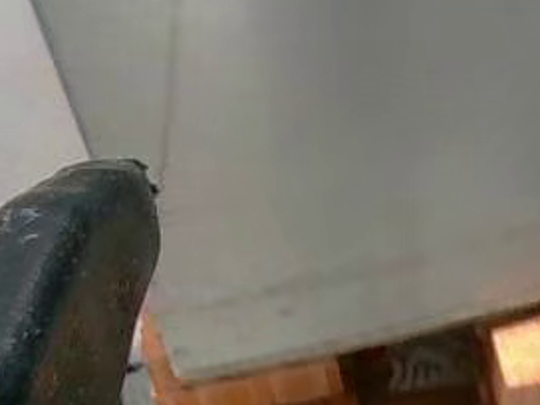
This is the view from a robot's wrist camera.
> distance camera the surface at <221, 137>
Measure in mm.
625 millimeters.
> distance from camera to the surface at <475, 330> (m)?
0.847 meters.
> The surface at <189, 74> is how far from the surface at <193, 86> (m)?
0.010 meters.
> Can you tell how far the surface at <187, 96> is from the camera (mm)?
599 millimeters.
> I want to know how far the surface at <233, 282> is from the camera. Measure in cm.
72.3 centimeters.
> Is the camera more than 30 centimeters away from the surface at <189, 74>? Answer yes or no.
Yes.
